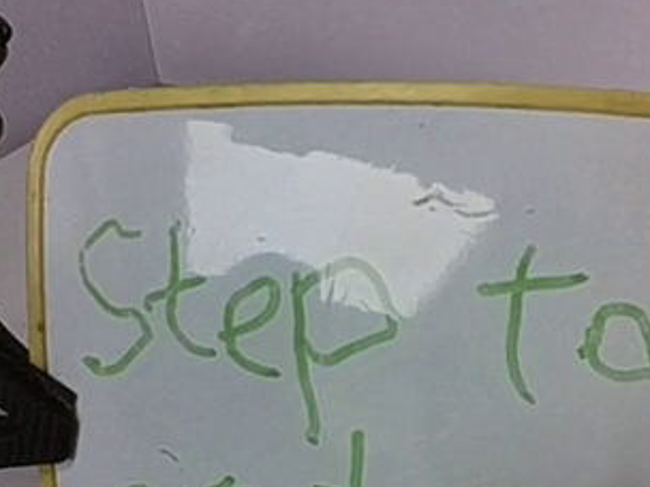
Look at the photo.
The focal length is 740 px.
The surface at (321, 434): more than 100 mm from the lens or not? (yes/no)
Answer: Yes
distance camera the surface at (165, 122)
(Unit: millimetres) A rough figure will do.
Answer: 181
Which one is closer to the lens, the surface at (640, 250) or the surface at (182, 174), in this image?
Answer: surface at (640, 250)
